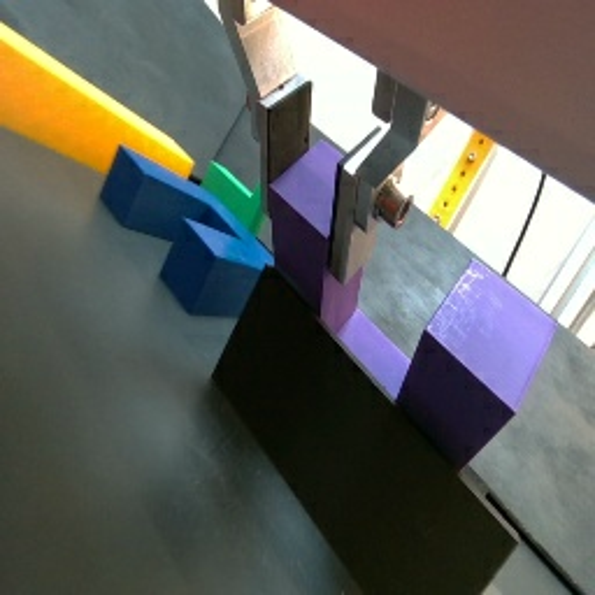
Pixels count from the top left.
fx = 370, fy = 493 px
quick q: the spot at [342, 189] under 6 cm from the cam? No.
Next, the distance between the spot at [454, 159] and the spot at [405, 538]. 55.0 cm.
depth of the spot at [119, 259] 19.6 cm.
